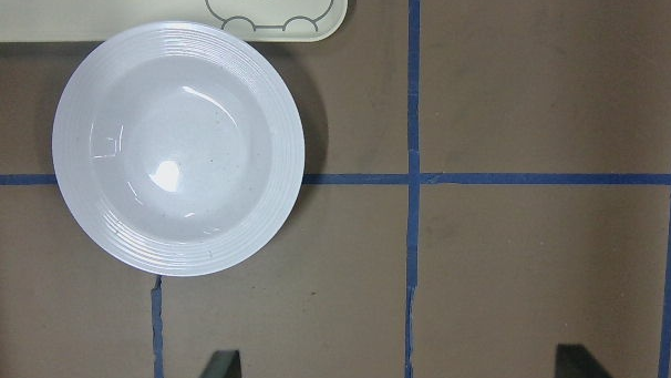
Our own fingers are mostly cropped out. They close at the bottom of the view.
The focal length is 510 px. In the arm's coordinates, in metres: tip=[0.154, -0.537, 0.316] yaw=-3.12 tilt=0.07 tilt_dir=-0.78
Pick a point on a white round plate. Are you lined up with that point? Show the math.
White round plate: pixel (178, 147)
Where the gripper would land: (388, 220)
Offset right in the picture ≈ -0.192 m
Offset up in the picture ≈ 0.072 m
Picture right, in the arm's axes = (cos(yaw), sin(yaw)) = (cos(-3.12), sin(-3.12)) = (-1.000, -0.022)
Picture up, in the arm's axes = (-sin(yaw), cos(yaw)) = (0.022, -1.000)
Move = offset right × picture right + offset up × picture up = -0.192 × (-1.000, -0.022) + 0.072 × (0.022, -1.000) = (0.194, -0.068) m
New position = tip + move = (0.154, -0.537) + (0.194, -0.068) = (0.348, -0.605) m
Distance to move = √(0.194² + (-0.068)²) = 0.206 m
Lined up (within 0.02 m)? 0.206 ≥ 0.02, so no
